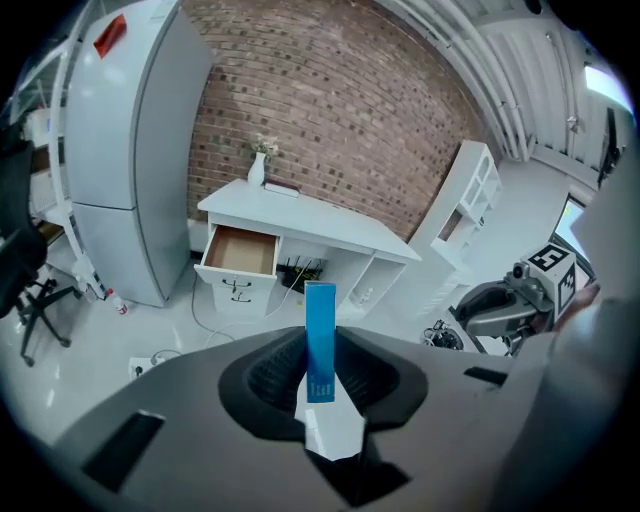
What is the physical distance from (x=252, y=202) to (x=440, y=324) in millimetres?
2529

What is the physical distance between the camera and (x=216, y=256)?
69.1 cm

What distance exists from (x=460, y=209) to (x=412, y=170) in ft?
2.721

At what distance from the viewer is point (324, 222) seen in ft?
2.804

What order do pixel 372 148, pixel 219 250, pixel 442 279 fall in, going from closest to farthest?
pixel 219 250 → pixel 372 148 → pixel 442 279

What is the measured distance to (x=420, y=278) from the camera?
1609 mm

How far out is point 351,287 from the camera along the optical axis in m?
1.108

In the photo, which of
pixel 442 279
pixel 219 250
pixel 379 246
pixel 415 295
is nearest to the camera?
pixel 219 250

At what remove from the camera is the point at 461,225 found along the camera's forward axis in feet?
6.101

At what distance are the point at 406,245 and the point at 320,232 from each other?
848mm

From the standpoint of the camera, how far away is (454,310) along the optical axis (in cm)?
223.5

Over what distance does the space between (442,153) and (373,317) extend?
81.33 inches

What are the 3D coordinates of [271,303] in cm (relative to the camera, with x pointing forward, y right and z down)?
(126.0, -44.0, 40.7)

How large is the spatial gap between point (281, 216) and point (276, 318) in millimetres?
855

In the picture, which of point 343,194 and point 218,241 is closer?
point 218,241

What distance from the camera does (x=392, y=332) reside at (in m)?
1.466

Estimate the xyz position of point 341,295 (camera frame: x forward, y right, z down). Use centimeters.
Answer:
(122.2, 16.3, 31.7)

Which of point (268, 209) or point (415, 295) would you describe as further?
point (415, 295)

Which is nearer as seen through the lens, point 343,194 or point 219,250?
point 219,250

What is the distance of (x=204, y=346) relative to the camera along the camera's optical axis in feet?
2.511

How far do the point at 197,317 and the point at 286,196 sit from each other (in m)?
1.102

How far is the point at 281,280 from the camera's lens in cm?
151.3

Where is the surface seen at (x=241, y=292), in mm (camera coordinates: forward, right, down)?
(902, -520, 229)
